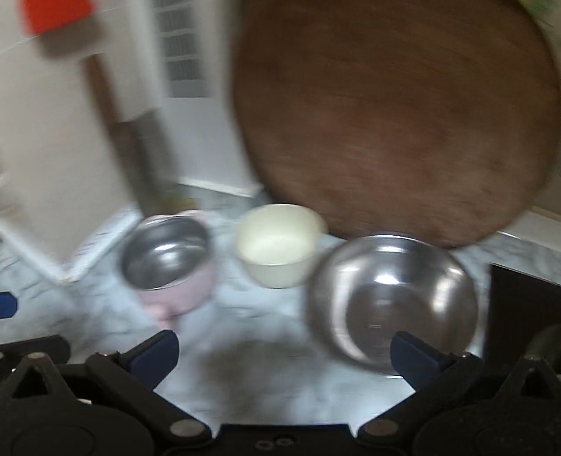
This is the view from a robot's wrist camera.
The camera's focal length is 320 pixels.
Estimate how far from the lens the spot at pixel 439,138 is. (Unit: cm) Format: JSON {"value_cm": 28.0}
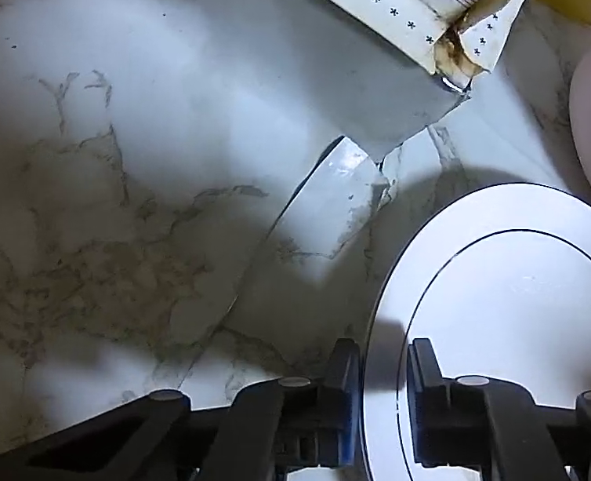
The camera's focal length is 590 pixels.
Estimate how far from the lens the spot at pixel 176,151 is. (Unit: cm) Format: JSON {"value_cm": 17.5}
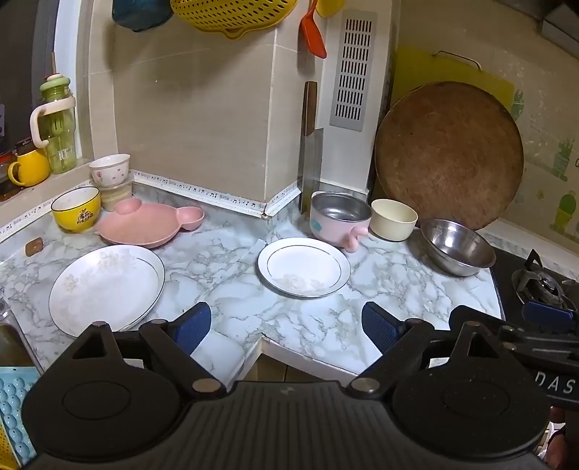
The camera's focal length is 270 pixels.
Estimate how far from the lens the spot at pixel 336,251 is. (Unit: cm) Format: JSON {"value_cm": 50.8}
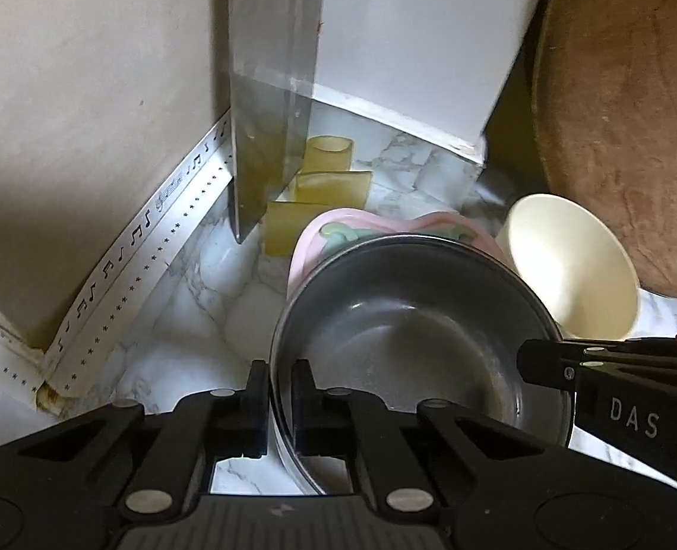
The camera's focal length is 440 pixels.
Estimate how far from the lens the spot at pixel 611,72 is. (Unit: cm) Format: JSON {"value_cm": 19.7}
